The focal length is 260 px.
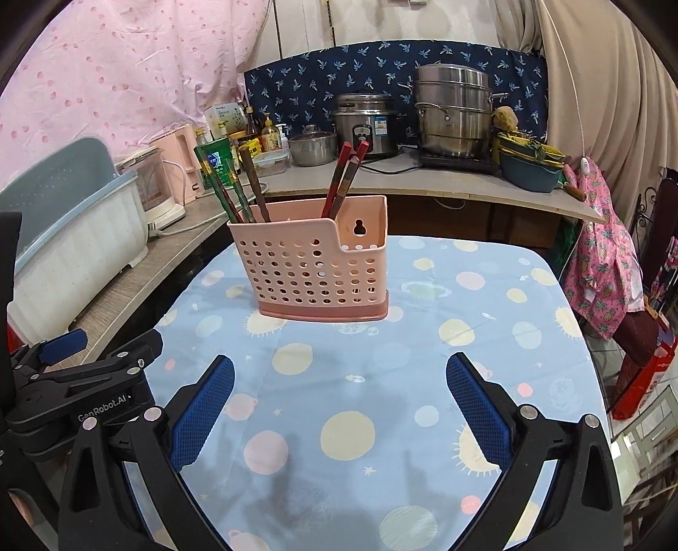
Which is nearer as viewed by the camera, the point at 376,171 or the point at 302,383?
the point at 302,383

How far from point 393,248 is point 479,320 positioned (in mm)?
214

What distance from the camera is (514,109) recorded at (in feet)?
2.425

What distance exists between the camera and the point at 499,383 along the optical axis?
235 millimetres

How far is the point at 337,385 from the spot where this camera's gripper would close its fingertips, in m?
0.158

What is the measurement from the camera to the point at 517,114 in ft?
2.421

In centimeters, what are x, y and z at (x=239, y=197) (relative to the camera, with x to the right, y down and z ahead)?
(-13.4, -11.6, 31.5)

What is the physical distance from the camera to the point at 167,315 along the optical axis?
0.391m

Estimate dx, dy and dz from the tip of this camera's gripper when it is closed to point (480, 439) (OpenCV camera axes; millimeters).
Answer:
(49, 18, -57)

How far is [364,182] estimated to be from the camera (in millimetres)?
688

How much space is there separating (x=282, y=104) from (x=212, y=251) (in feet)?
3.075

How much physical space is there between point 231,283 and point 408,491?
1.354 feet

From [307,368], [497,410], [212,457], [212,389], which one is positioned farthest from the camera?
[307,368]

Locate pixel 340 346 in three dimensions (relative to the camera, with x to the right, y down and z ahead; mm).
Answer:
(0, 73, 312)

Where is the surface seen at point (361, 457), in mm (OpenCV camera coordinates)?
(19, 159, 205)

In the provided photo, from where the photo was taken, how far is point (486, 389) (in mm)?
79

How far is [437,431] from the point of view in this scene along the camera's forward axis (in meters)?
0.212

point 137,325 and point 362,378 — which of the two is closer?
point 362,378

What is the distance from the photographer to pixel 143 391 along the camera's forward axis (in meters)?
0.087

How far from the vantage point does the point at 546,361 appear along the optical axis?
9.40 inches

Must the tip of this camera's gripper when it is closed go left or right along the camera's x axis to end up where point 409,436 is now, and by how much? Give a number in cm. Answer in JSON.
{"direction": "right", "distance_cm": 6.4}

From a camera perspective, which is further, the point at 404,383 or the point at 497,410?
the point at 404,383

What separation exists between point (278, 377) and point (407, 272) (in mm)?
251

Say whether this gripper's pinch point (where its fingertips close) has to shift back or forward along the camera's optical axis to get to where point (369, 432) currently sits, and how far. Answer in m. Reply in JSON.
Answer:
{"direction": "forward", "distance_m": 0.095}

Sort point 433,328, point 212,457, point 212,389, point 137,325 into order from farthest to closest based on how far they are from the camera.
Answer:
1. point 137,325
2. point 433,328
3. point 212,457
4. point 212,389

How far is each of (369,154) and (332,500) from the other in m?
0.968

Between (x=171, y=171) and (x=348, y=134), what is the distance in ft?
2.016
